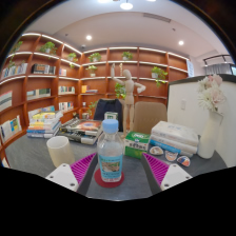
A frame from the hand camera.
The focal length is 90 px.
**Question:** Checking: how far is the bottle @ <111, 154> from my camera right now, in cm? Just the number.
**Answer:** 15.0

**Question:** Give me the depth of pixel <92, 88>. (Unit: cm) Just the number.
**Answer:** 277.6

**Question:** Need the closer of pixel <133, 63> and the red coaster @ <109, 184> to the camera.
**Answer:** red coaster @ <109, 184>

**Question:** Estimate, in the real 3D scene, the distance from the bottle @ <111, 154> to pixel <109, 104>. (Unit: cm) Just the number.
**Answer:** 99.0

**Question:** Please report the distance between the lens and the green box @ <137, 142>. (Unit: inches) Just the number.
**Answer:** 12.1

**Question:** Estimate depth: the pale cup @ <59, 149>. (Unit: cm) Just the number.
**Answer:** 20.9

